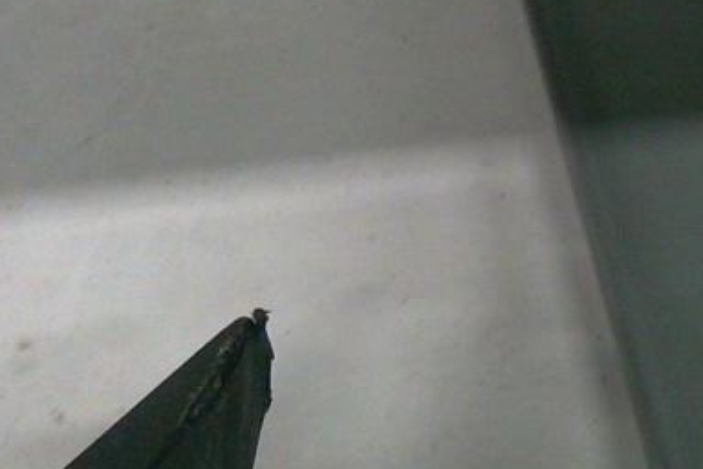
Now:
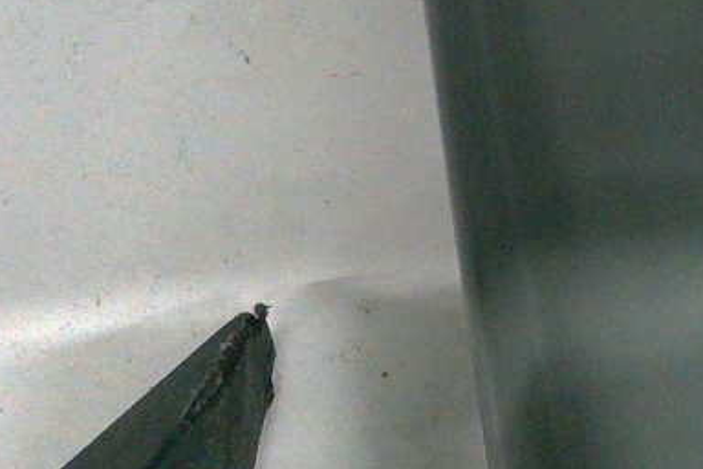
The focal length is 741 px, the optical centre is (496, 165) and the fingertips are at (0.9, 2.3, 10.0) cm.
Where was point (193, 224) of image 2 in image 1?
[381, 121]
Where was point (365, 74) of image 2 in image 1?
[481, 46]
